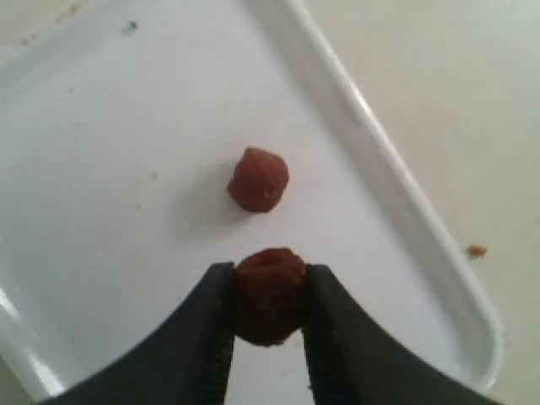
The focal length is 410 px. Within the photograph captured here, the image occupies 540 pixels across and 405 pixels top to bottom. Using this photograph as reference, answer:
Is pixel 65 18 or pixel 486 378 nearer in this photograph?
pixel 65 18

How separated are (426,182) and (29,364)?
8.24 inches

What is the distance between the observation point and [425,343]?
219 mm

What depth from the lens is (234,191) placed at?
18.7 centimetres

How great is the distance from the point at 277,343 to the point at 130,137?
128 mm

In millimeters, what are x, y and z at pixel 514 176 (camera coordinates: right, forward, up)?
(134, 228, 4)

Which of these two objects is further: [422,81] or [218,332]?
[422,81]

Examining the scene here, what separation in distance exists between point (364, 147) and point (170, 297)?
0.120 metres

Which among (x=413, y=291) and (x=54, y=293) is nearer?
(x=54, y=293)

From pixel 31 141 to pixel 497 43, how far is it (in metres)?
0.240

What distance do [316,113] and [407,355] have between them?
15.0 centimetres

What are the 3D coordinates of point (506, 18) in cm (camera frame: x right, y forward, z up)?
(12.8, 22.6, 8.9)

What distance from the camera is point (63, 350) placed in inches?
7.52

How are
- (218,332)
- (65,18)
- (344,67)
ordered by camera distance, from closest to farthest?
(218,332), (65,18), (344,67)

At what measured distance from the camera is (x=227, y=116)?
20.3 cm

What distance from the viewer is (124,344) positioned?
19.5cm

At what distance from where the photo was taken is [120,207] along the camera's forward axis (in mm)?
196

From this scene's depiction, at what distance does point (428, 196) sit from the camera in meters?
0.221

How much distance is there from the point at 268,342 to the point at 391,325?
0.129 meters

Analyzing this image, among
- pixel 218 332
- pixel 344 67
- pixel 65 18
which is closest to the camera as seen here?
pixel 218 332

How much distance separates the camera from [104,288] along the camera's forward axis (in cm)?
19.4

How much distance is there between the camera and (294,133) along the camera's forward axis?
0.208m

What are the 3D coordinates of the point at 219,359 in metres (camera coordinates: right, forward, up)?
(-0.011, 0.093, -0.039)
